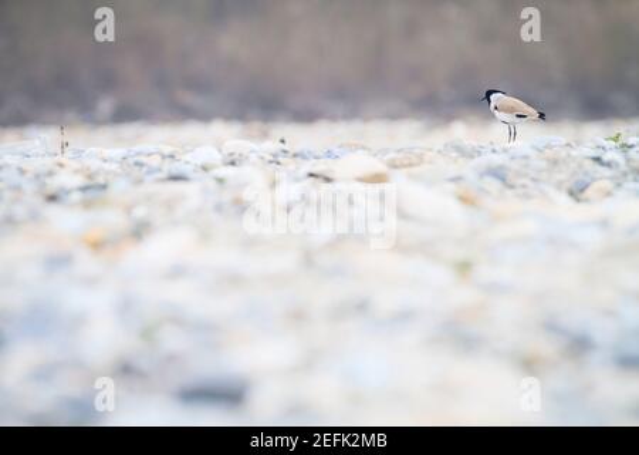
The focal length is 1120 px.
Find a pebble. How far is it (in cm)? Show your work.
Location: (203, 157)
Opposite edges: (182, 157), (222, 158)
Size in pixels = sqrt((222 - 182)^2 + (158 - 157)^2) = 40 px
Real size ≈ 13.7 cm
Distance from the camera = focal length * real size / size in pixels = 1120 * 13.7 / 40 = 383.6 cm
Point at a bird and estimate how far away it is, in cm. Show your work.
Location: (510, 111)
Opposite edges: (484, 95), (544, 120)
Size in pixels = sqrt((544 - 484)^2 + (120 - 95)^2) = 65 px
Real size ≈ 28.2 cm
Distance from the camera = focal length * real size / size in pixels = 1120 * 28.2 / 65 = 485.9 cm
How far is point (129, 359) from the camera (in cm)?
291.4
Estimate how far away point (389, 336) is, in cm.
294.5
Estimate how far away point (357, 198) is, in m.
3.426
